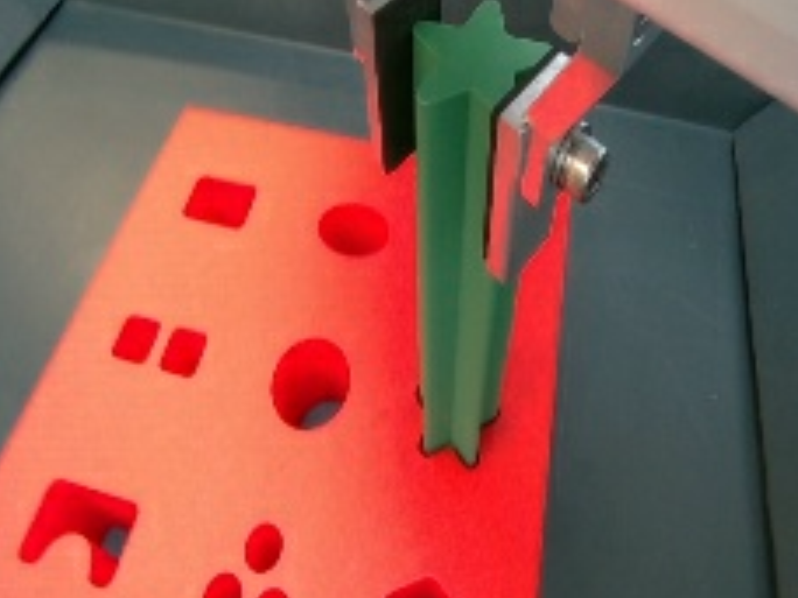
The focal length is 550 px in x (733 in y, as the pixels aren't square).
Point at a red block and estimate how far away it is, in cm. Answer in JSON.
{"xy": [218, 512], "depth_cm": 22.4}
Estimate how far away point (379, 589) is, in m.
0.212
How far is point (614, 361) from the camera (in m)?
0.313
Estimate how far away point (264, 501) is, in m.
0.226
